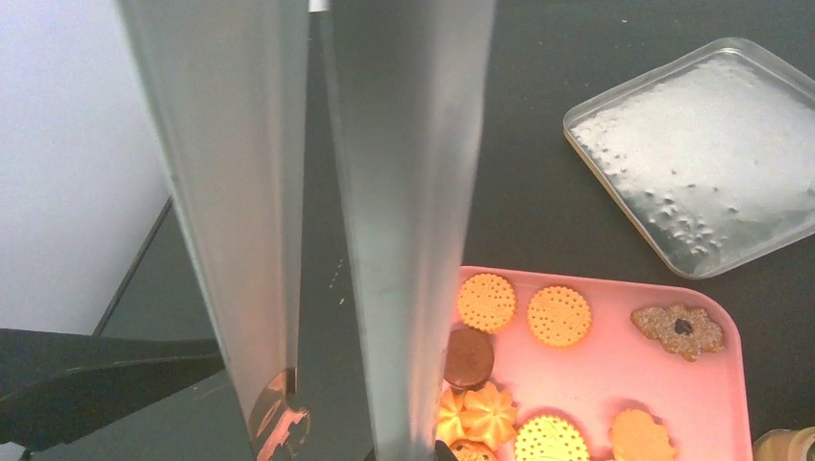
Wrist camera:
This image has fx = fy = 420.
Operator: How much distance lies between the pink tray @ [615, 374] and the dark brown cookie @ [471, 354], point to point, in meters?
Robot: approx 0.102 meters
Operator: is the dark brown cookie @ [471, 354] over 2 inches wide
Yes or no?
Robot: no
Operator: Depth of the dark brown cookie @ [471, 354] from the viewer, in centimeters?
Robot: Roughly 31.1 centimeters.
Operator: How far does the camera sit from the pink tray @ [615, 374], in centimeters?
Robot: I'd estimate 29.3 centimeters.
